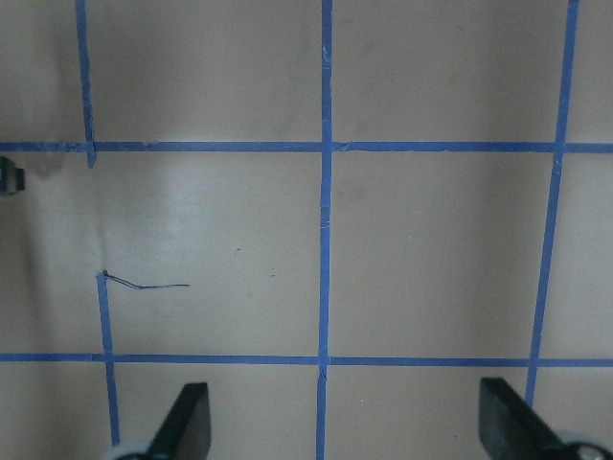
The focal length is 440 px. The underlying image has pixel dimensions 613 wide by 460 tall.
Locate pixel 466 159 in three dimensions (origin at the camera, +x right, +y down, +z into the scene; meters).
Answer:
(0.161, -0.070, 0.462)

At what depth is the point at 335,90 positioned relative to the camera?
0.449m

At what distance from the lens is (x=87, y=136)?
46.1 centimetres

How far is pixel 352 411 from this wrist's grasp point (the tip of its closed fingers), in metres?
0.395

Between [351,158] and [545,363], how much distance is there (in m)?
0.324

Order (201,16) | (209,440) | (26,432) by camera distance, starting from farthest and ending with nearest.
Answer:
(26,432)
(201,16)
(209,440)

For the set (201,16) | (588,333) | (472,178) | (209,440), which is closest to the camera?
(209,440)

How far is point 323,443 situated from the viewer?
1.737 feet

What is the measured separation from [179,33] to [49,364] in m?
0.400

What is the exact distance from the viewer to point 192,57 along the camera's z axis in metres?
0.444

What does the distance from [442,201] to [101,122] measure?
1.204 feet

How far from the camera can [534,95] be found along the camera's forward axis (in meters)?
0.448

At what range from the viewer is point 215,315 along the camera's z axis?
0.499m

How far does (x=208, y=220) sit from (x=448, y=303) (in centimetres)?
28.0

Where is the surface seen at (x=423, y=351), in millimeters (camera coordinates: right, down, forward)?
(127, 141, 504)

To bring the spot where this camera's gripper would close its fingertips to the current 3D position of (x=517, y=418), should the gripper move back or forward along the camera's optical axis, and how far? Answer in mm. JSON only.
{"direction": "back", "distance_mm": 41}

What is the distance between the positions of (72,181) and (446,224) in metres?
0.402

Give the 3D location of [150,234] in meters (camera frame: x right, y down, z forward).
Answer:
(-0.175, 0.008, 0.481)

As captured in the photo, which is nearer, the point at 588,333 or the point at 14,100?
the point at 14,100

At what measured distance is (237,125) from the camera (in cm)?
45.7

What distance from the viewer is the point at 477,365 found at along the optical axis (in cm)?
50.7

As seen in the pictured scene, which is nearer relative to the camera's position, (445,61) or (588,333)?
(445,61)

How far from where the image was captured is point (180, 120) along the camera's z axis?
0.457 meters

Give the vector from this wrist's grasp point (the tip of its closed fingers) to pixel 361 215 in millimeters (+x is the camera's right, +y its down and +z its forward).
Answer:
(42, -73, 315)

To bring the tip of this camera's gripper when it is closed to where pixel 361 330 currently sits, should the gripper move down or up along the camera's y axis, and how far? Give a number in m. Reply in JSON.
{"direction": "down", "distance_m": 0.056}

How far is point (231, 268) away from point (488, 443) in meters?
0.379

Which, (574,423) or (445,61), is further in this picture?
(574,423)
